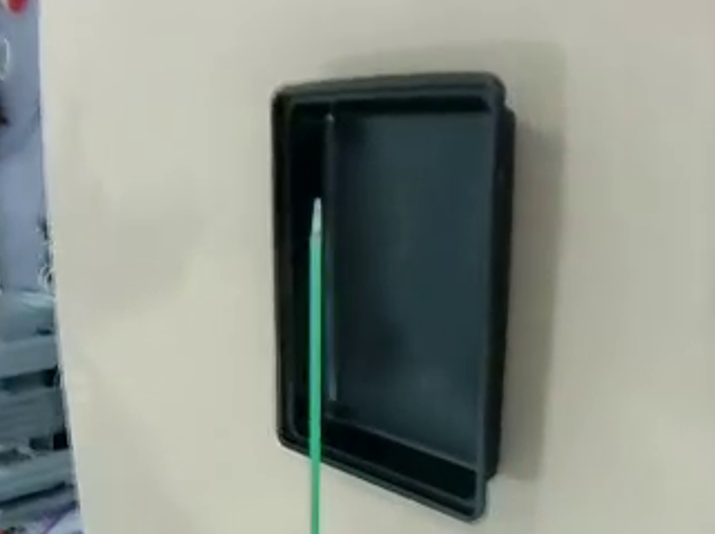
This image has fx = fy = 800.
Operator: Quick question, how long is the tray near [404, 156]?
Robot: 7.4 inches
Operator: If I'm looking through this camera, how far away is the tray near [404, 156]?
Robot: 14.5 inches
